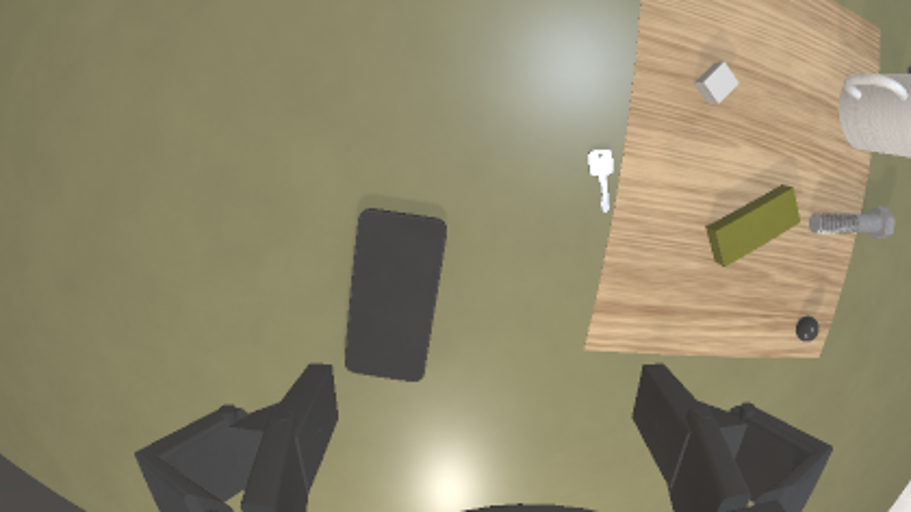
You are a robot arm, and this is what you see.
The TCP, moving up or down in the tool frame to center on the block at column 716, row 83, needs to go 13 centimetres up.
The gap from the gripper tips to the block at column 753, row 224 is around 34 centimetres.
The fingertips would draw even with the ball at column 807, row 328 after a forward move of 23 centimetres.
